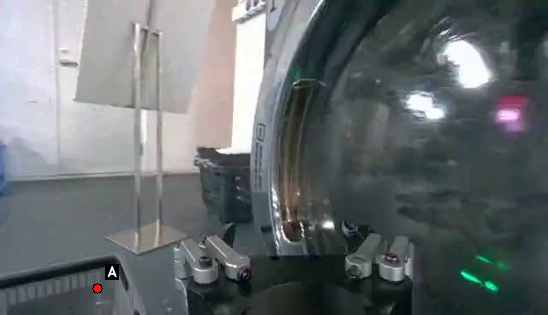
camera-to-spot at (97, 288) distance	71 cm
